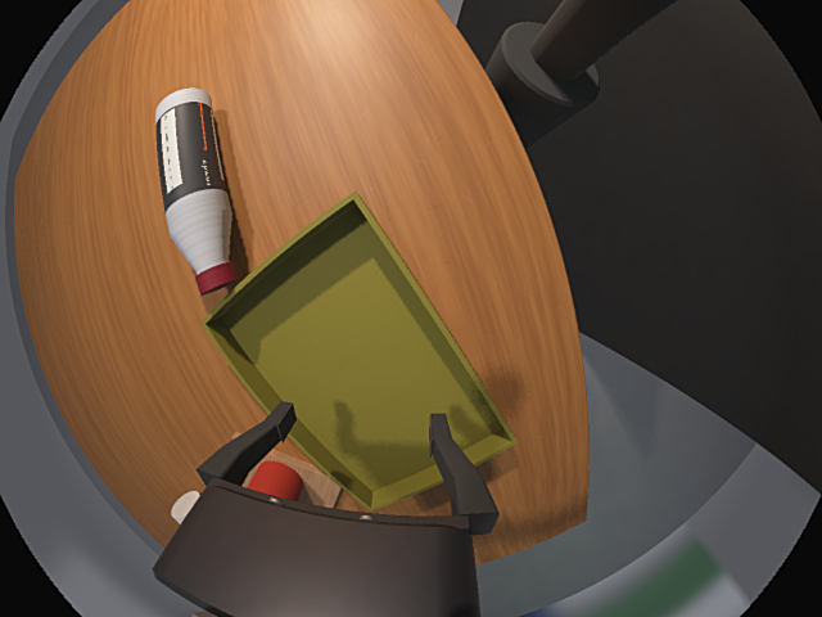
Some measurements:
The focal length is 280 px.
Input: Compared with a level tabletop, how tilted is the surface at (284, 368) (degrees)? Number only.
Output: 0
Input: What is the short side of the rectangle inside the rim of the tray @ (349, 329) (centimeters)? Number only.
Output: 14
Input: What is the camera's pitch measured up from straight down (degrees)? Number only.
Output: 13
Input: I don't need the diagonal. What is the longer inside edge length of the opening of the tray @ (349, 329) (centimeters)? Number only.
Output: 21
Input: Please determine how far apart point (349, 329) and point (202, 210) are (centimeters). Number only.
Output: 13
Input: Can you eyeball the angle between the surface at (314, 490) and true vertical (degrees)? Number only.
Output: 90
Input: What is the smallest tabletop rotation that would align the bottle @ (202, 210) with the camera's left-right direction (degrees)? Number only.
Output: 72
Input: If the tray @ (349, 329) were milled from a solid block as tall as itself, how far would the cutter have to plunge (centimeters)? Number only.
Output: 2
